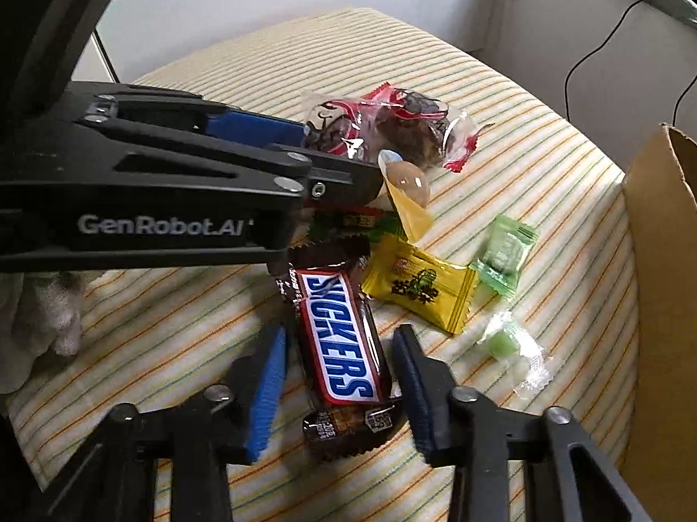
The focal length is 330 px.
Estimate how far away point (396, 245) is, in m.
0.130
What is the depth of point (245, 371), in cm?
8.3
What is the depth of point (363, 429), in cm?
8.7
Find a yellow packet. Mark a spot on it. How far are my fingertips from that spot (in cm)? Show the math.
Where the fingertips would meet: at (340, 339), depth ≈ 12.9 cm
Yellow packet: at (403, 274), depth ≈ 12.7 cm
Ahead = object depth − fingertip depth = 12.7 − 12.9 = -0.2 cm
Right of the fingertips ≈ 2.5 cm
Down from the fingertips ≈ -2.6 cm
Distance = √(ahead² + right² + down²) = √((-0.2)² + 2.5² + (-2.6)²) = 3.6 cm
